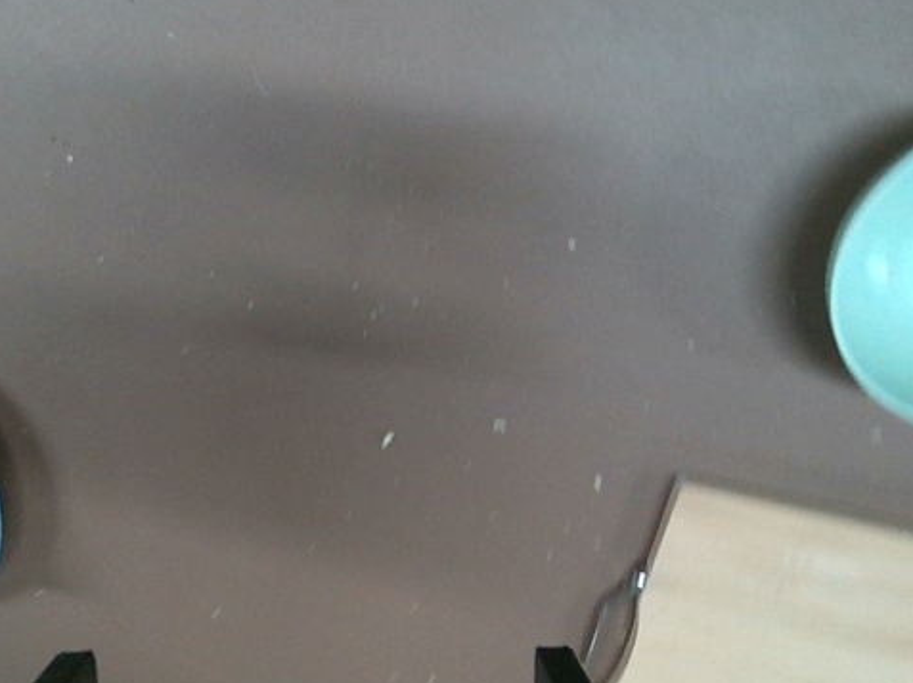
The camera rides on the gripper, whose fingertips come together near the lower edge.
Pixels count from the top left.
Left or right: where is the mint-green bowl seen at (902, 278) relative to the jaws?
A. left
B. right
B. right
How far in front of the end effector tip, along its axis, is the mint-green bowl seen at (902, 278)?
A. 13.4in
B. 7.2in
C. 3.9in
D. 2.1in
B. 7.2in
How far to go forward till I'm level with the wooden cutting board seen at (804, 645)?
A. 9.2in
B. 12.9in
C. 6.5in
A. 9.2in
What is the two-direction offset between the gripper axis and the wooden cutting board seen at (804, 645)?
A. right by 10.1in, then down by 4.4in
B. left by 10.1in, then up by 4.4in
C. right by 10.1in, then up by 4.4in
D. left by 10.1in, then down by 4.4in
A. right by 10.1in, then down by 4.4in
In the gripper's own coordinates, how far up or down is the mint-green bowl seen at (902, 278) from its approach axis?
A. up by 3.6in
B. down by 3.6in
A. up by 3.6in
